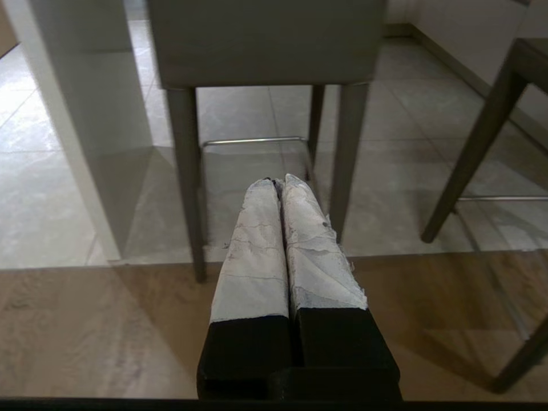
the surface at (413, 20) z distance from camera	239.7 cm
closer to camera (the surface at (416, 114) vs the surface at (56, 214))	the surface at (56, 214)
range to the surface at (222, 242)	108.1 cm
